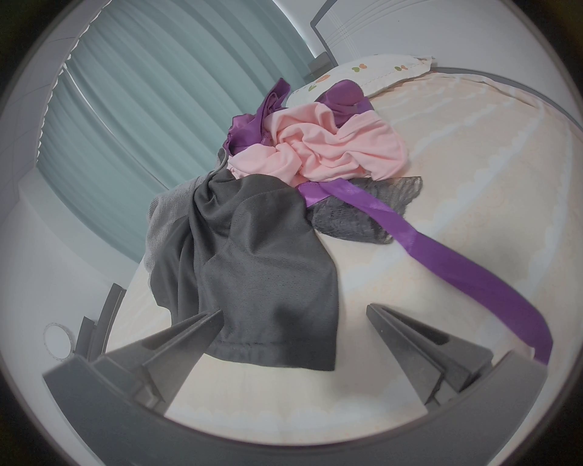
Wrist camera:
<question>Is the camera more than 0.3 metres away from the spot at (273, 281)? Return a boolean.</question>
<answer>False</answer>
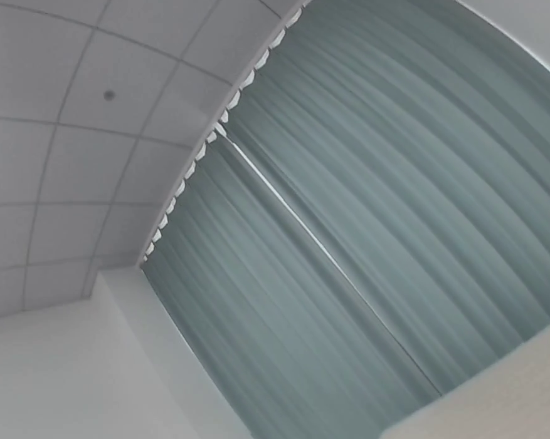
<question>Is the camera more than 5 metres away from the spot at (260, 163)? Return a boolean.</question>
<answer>False</answer>
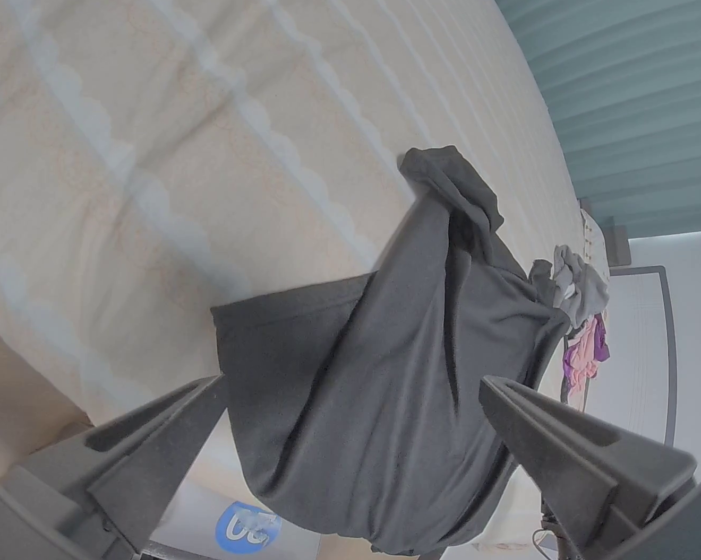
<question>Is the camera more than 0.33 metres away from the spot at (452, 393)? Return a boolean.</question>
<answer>False</answer>
